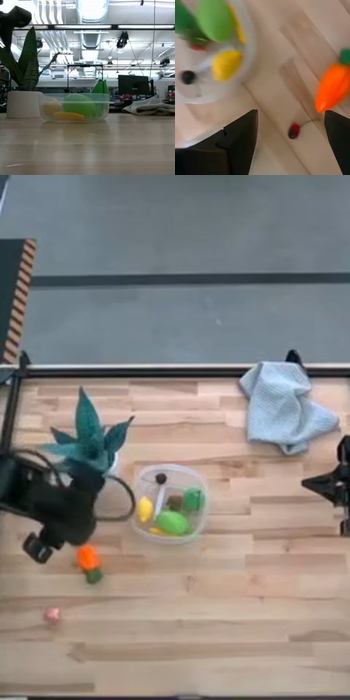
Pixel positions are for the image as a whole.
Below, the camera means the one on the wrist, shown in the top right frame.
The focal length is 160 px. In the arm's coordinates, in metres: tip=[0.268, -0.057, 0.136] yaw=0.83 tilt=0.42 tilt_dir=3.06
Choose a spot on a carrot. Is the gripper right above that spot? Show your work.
Carrot: at (336, 83)
Where the gripper would land: (309, 98)
Gap right in the image ≈ 0.039 m
Gap up in the image ≈ 0.023 m
Image right, in the arm's axes = (cos(yaw), sin(yaw)) = (cos(0.83), sin(0.83)) = (0.675, 0.738)
Image up, in the arm's axes = (-sin(yaw), cos(yaw)) = (-0.738, 0.675)
Move = gap right × image right + gap up × image up = 0.039 × (0.675, 0.738) + 0.023 × (-0.738, 0.675) = (0.009, 0.044) m
Target = tip + move = (0.268, -0.057) + (0.009, 0.044) = (0.277, -0.013) m
Distance to move = √(0.009² + 0.044²) = 0.045 m
Lined up (within 0.02 m)? 0.045 ≥ 0.02, so no
